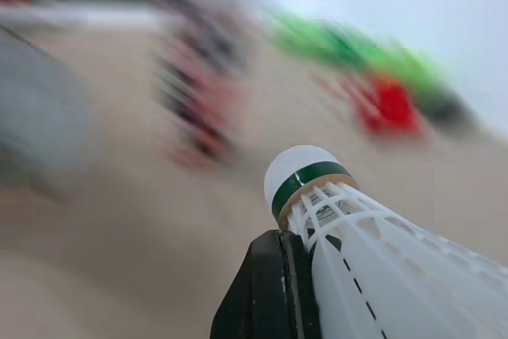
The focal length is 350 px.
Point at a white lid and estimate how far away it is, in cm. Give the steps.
Pixel: (294, 159)
Endpoints: (263, 187), (324, 149)
Apparent size = √((324 - 263)² + (187 - 149)²) = 72 px
True size ≈ 2.1 cm
Depth = focal length · true size / apparent size = 350 · 2.1 / 72 = 10.2 cm
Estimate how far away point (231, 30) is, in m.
0.27
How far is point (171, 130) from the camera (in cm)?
32.1
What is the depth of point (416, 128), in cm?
51.6
